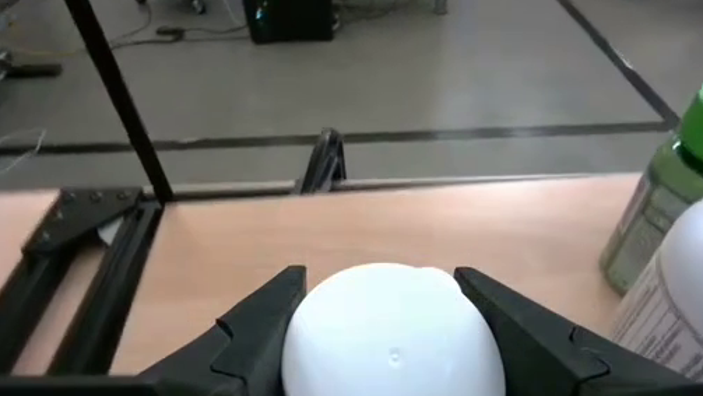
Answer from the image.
If you swept your eyes down from the top edge of the picture, which of the green-capped bottle at (693, 181) or the white-capped bottle at (393, 363) would you come to first?
[A] the white-capped bottle
[B] the green-capped bottle
B
Would pushing the white-capped bottle at (393, 363) to the right, as seen from the camera, move it toward the green-capped bottle at (693, 181)?
[A] no
[B] yes
B
In a mirror-image copy of the picture, is the green-capped bottle at (693, 181) farther left than the white-capped bottle at (393, 363)?
[A] no
[B] yes
B
Suppose the image is a map with north at the bottom. Is the green-capped bottle at (693, 181) north of the white-capped bottle at (393, 363)?
[A] no
[B] yes
A
